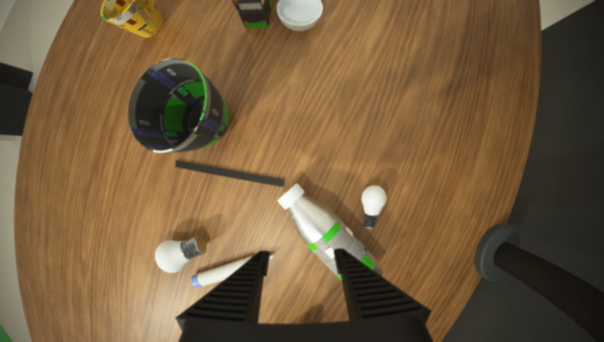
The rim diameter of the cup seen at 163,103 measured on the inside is 9 centimeters.
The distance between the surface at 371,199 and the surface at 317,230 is 7 centimeters.
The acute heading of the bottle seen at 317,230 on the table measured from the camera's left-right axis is 48°.
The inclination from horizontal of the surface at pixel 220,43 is 0°.
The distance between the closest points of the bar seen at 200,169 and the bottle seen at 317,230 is 1 centimeter.
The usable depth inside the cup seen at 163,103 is 11 centimeters.
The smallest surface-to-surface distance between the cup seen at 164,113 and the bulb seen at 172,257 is 11 centimeters.
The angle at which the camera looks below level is 87°.
